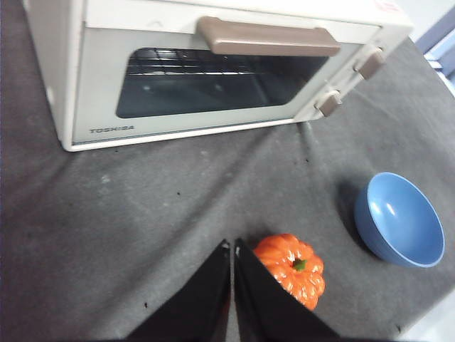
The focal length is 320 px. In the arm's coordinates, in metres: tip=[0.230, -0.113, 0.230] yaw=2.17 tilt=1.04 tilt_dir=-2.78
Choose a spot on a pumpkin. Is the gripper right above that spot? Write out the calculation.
Pumpkin: pixel (293, 269)
Going straight down, the gripper lands at: (144, 333)
Offset right in the image ≈ 0.136 m
Offset up in the image ≈ 0.061 m
Image right, in the arm's axes = (cos(yaw), sin(yaw)) = (cos(2.17), sin(2.17)) = (-0.564, 0.826)
Image up, in the arm's axes = (-sin(yaw), cos(yaw)) = (-0.826, -0.564)
Move = offset right × image right + offset up × image up = 0.136 × (-0.564, 0.826) + 0.061 × (-0.826, -0.564) = (-0.127, 0.078) m
Target = tip + move = (0.230, -0.113) + (-0.127, 0.078) = (0.103, -0.035) m
Distance to move = √((-0.127)² + 0.078²) = 0.149 m
Lined up (within 0.02 m)? 0.149 ≥ 0.02, so no
